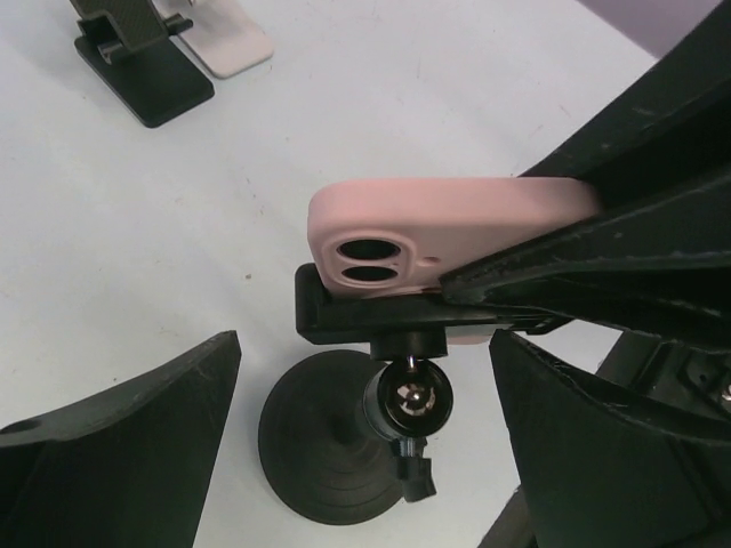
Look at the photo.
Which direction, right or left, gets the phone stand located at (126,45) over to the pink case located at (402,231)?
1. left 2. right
2.
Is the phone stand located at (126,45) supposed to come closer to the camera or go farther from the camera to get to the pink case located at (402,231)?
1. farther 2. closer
2.
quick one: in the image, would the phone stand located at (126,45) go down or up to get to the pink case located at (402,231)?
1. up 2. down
2.
